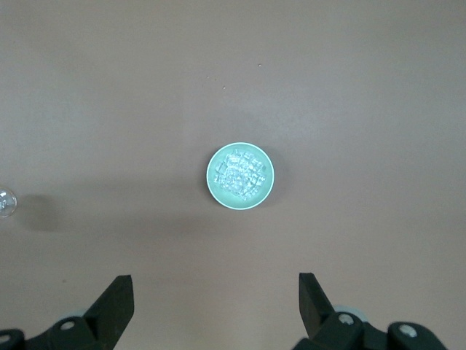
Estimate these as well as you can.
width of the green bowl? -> 136 mm
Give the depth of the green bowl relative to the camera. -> 591 mm
